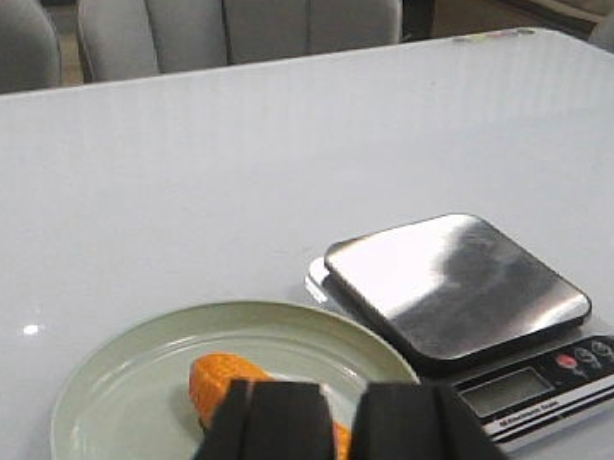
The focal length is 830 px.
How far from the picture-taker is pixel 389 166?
30.76 inches

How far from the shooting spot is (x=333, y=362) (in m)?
0.51

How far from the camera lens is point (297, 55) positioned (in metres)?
1.32

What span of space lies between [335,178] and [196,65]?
0.59m

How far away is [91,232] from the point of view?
658mm

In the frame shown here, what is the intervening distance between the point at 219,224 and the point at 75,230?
11.0cm

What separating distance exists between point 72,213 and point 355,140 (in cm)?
28.9

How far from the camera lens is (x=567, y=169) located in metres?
0.79

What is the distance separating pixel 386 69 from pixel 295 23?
0.33 meters

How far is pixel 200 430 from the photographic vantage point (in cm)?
45.9

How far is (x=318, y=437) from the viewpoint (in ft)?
0.32

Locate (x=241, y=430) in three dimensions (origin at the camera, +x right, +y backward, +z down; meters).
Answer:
(-0.008, -0.097, 0.023)

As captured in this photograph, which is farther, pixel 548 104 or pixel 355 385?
pixel 548 104

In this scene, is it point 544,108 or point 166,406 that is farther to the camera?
point 544,108

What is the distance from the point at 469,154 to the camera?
81.5cm

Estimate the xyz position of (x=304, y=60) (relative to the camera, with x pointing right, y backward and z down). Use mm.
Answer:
(-3, -1032, -208)

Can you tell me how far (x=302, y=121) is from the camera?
0.86m

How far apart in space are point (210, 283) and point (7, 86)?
2.004 feet

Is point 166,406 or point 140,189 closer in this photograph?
point 166,406

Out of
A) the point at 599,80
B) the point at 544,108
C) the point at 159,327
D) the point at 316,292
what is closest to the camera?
the point at 159,327

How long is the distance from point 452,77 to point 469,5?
107.6 cm

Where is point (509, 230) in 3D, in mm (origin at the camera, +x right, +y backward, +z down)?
(167, -686, 1)

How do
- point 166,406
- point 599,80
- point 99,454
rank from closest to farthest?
point 99,454, point 166,406, point 599,80
